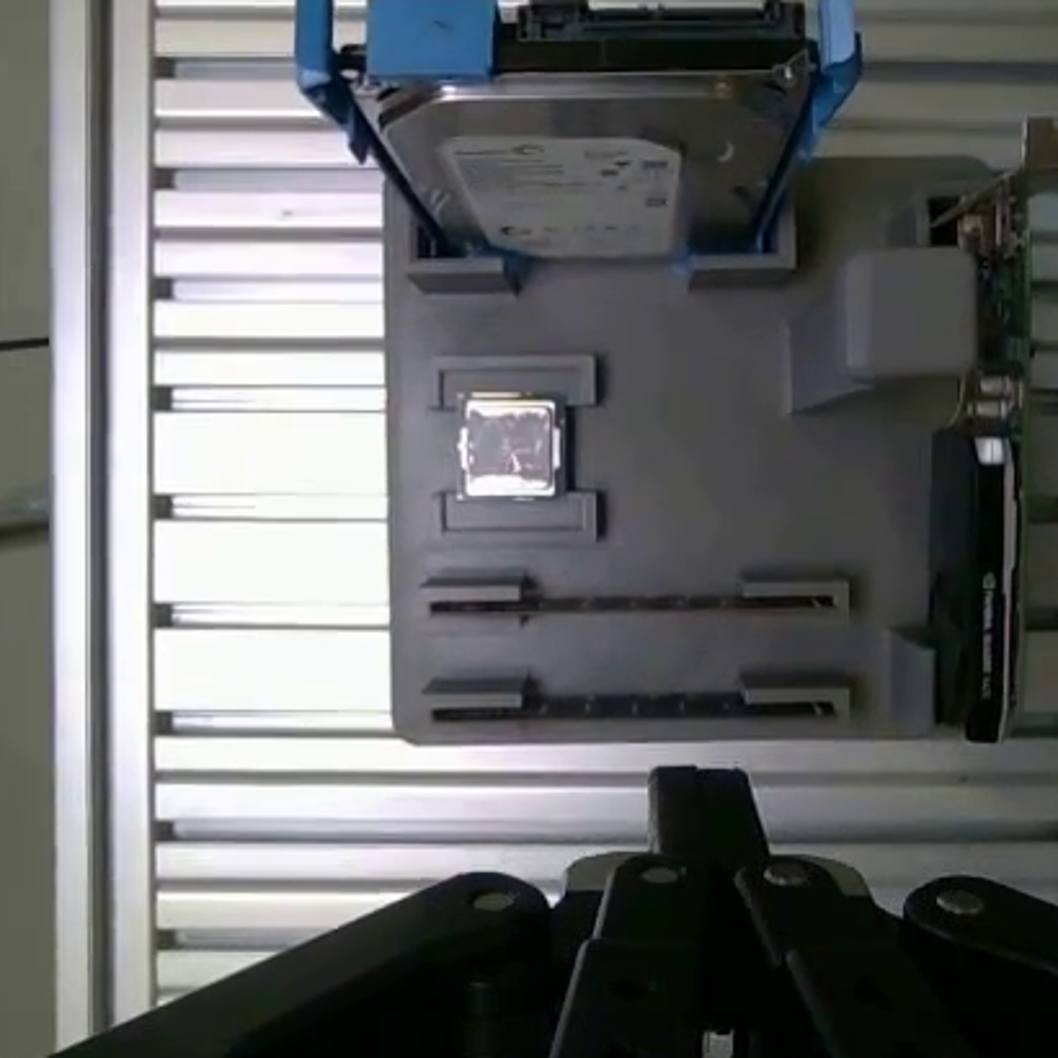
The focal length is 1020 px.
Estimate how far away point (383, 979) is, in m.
0.09
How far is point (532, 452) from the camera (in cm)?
34.8
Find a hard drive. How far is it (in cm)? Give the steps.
Pixel: (566, 132)
Endpoints: (341, 123), (824, 123)
Span in pixels = 824 - 341 = 483 px
Real span ≈ 11.1 cm
Depth = focal length * real span / span in pixels = 1020 * 11.1 / 483 = 23.4 cm
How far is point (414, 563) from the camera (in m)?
0.36
